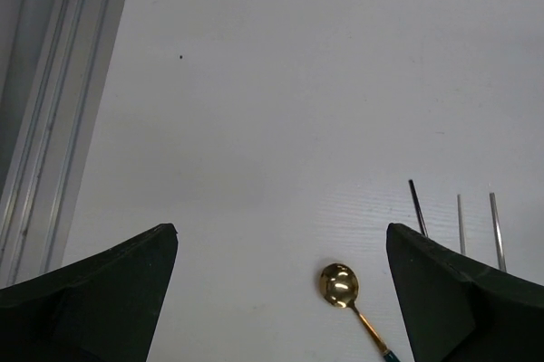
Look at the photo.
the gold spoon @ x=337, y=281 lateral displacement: Right: 4.9 centimeters.
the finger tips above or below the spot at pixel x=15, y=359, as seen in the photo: Above.
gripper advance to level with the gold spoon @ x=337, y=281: 6.6 centimeters.
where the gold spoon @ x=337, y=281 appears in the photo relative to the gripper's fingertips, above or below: Below.
